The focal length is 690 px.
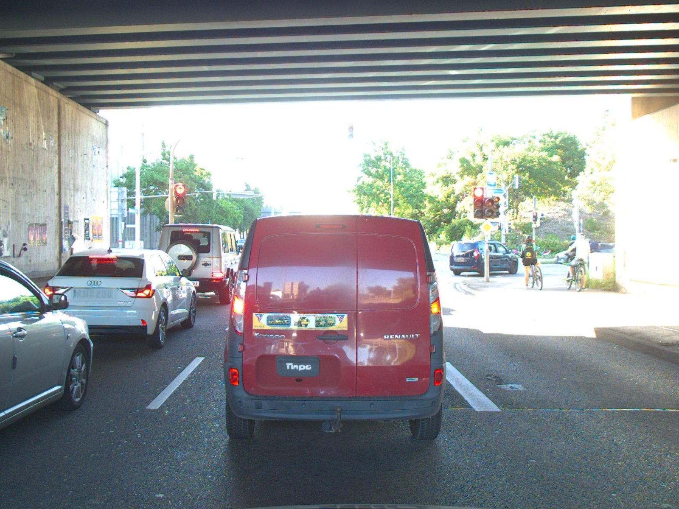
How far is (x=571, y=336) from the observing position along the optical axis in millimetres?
12034

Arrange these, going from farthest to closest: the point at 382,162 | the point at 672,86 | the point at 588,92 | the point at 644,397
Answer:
the point at 382,162
the point at 588,92
the point at 672,86
the point at 644,397

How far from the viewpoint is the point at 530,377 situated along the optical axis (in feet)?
27.4

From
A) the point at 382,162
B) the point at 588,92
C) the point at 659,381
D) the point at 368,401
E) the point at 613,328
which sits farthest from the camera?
the point at 382,162

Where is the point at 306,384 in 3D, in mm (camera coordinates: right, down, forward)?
(-245, 902, 5009)

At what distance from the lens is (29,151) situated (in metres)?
14.5

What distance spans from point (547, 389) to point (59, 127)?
43.7ft

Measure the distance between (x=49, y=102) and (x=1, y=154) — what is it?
275cm

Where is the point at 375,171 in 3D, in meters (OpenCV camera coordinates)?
(3.82, -8.46, 73.14)

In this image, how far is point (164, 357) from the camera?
944 centimetres

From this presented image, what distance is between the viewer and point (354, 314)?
506cm

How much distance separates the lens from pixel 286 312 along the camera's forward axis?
507 centimetres

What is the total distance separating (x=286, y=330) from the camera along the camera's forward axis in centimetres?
507

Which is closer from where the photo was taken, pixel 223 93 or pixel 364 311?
pixel 364 311

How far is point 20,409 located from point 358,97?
15.0m

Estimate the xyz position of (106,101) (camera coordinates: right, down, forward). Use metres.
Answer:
(-6.30, -3.95, 18.48)

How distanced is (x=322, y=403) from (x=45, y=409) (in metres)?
2.44

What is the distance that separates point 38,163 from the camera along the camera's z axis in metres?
15.0

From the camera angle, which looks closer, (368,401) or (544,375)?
(368,401)

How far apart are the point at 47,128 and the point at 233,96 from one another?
481 cm

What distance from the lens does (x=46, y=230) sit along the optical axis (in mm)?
15456

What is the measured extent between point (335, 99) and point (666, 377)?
495 inches

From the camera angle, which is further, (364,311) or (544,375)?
(544,375)
